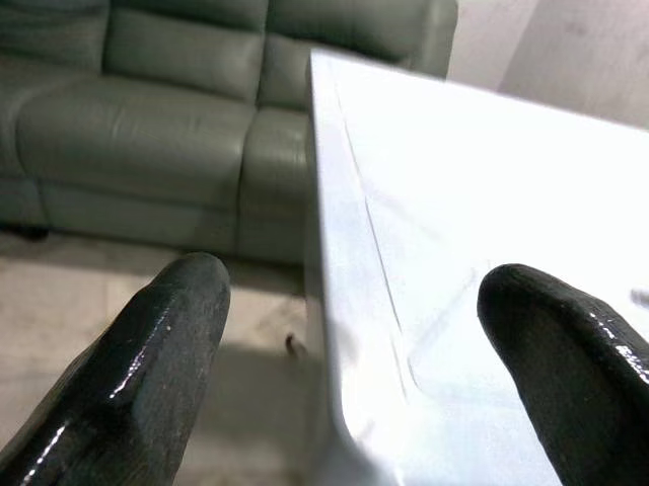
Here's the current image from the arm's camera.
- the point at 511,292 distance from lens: 9 centimeters
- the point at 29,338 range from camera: 95 centimeters
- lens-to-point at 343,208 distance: 28 centimeters
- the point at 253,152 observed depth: 107 centimeters
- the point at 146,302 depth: 7 centimeters
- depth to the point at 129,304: 7 centimeters
